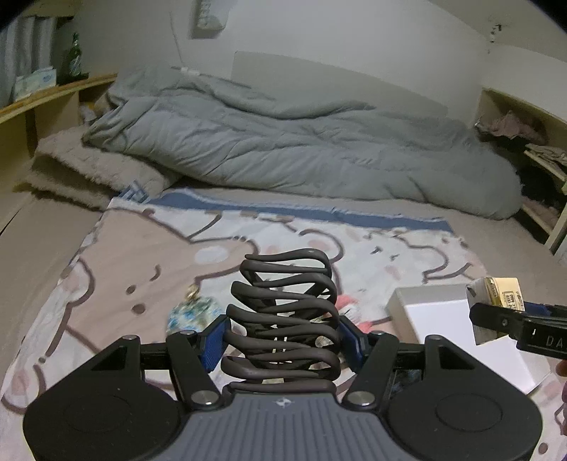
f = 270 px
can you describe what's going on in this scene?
a black gripper with ribbed, curved fingers is held out over a bed covered by a patterned sheet. a few small colourful items and an open white box sit on the sheet, and a second gripper at the right is holding a small item near the box. a big grey quilt is bunched up at the far side, with wooden shelves on both sides.

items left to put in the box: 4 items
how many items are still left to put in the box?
4 items

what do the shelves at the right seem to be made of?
they look like they're made of wood.

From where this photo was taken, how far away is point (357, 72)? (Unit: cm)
99 centimetres

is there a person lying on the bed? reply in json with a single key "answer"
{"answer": "no"}

